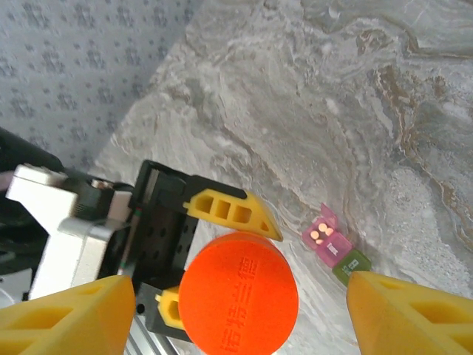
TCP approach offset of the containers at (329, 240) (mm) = 227
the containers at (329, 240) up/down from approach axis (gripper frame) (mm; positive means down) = 156
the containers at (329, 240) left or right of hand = right
